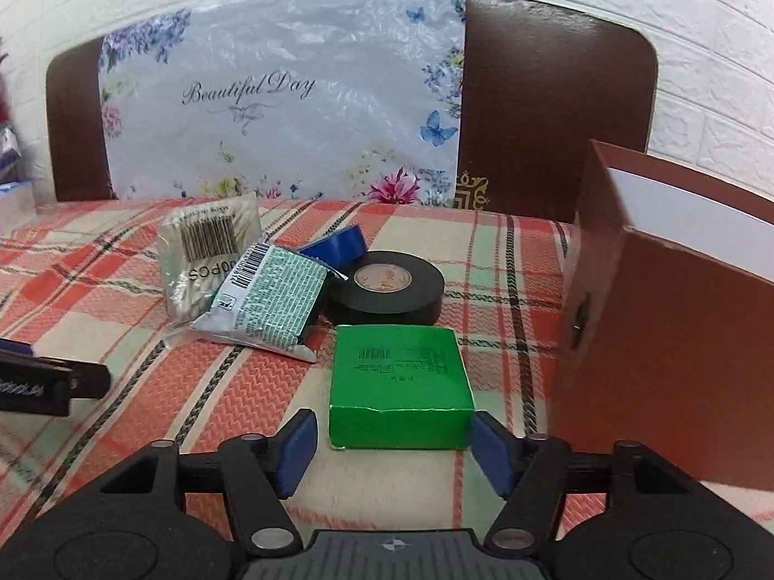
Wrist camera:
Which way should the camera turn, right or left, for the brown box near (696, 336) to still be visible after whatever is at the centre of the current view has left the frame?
Right
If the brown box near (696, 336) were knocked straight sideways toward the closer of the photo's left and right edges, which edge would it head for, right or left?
Right
